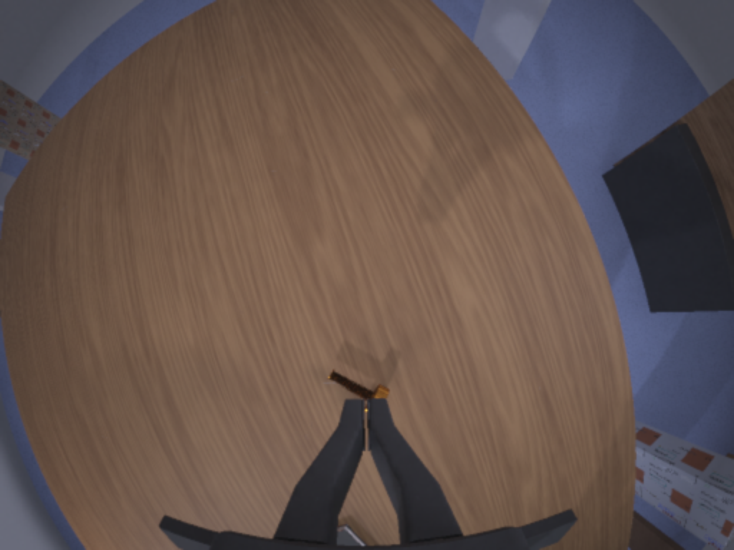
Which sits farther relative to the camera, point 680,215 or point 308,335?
point 680,215

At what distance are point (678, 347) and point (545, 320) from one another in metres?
1.879

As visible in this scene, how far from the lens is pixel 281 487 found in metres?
0.212

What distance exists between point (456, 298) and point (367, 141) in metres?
0.155

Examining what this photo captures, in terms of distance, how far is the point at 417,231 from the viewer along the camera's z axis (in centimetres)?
22.9

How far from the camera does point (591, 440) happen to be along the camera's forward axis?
0.650 ft

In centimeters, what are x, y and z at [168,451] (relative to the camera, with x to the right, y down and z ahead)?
(-21.1, 18.8, 22.1)

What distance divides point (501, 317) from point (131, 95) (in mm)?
554

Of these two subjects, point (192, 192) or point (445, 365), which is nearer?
point (445, 365)

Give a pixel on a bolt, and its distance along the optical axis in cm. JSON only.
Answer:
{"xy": [359, 388], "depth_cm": 20.5}

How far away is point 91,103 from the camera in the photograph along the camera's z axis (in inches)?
11.34

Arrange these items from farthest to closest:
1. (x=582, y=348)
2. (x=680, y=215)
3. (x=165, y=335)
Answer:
(x=680, y=215) > (x=165, y=335) > (x=582, y=348)

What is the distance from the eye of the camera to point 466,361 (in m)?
0.216

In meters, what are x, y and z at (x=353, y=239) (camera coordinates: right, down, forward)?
(-0.011, -0.028, 0.232)

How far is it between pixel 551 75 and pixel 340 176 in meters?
1.799

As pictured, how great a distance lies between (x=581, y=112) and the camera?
1146mm

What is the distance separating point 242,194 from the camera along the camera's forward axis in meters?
0.242

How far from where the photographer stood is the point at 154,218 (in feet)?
0.811
